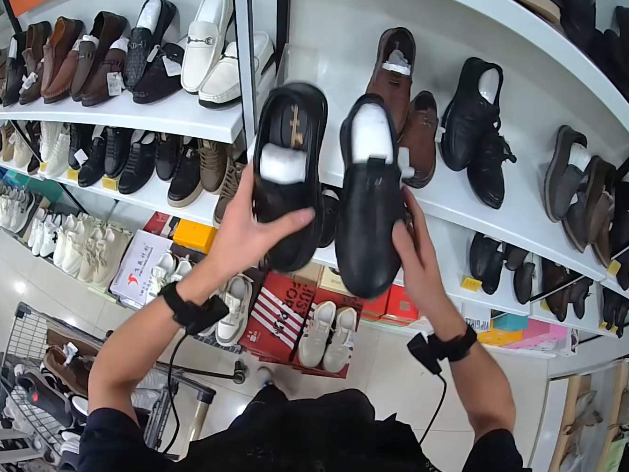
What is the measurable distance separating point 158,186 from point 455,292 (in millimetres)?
1131

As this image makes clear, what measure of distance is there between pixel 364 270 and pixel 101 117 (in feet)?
2.270

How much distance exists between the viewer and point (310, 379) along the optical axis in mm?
1408

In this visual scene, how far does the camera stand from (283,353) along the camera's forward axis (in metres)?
1.035

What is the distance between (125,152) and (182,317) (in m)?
0.807

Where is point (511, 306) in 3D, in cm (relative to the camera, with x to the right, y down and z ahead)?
(79.5, 27.7, 93.3)

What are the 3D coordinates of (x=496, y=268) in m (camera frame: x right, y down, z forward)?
(0.698, 0.122, 0.934)

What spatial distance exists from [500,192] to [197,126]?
0.655 metres

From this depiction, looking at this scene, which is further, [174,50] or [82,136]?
[82,136]

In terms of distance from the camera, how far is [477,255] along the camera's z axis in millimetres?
899

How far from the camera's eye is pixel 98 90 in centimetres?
47.0

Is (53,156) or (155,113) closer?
(155,113)

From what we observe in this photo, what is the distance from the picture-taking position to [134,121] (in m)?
0.517

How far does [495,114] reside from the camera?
47.4 centimetres

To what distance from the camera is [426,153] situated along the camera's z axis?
0.529 meters

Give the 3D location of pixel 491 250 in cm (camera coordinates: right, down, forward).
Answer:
(64.3, 5.5, 90.1)

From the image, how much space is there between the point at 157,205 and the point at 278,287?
564 mm

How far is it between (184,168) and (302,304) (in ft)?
2.209

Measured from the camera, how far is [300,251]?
0.389 meters

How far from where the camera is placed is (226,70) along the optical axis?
490 mm
